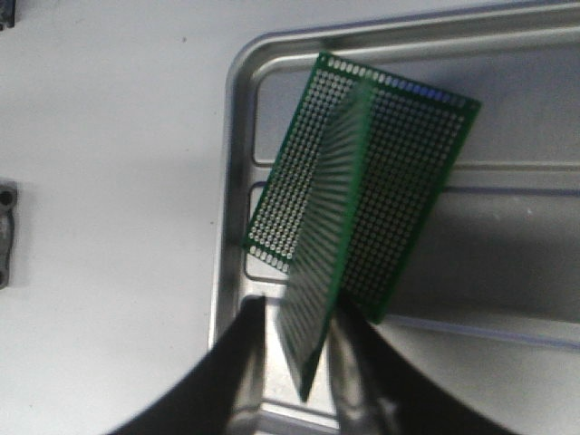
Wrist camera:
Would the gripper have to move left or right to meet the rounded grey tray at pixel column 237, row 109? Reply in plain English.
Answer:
With the gripper as reference, the rounded grey tray at pixel column 237, row 109 sits to the left.
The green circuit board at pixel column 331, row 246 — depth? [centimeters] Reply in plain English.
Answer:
The green circuit board at pixel column 331, row 246 has a depth from the camera of 10.9 cm.
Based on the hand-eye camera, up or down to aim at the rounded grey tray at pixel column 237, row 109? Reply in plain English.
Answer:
In my own camera frame, to point at the rounded grey tray at pixel column 237, row 109 I have to go up.
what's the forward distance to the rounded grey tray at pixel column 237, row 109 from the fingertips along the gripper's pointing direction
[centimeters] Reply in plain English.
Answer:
Looking down the gripper's axis, the fingertips are behind the rounded grey tray at pixel column 237, row 109 by 8.3 cm.
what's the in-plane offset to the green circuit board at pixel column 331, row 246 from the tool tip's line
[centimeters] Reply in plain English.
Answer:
Getting the TCP in line with the green circuit board at pixel column 331, row 246 takes 0.8 cm right and 2.4 cm up.
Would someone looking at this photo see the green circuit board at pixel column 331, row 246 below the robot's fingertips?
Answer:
No.
